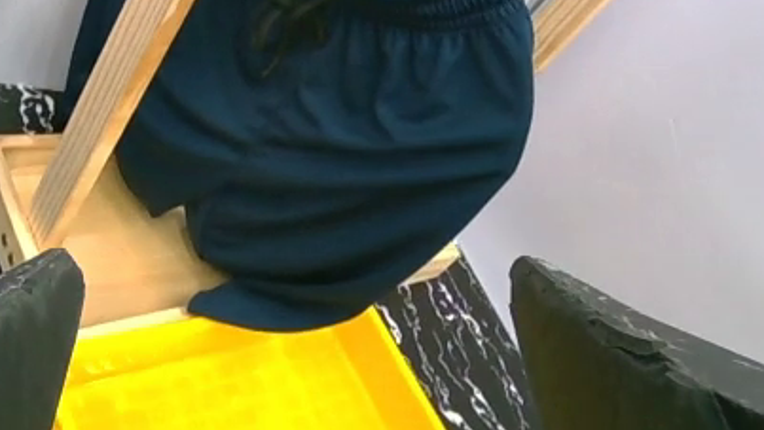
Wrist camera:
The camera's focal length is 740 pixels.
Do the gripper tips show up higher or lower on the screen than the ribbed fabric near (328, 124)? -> Lower
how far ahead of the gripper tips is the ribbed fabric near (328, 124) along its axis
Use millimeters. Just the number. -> 326
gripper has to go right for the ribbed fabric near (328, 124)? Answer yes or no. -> Yes
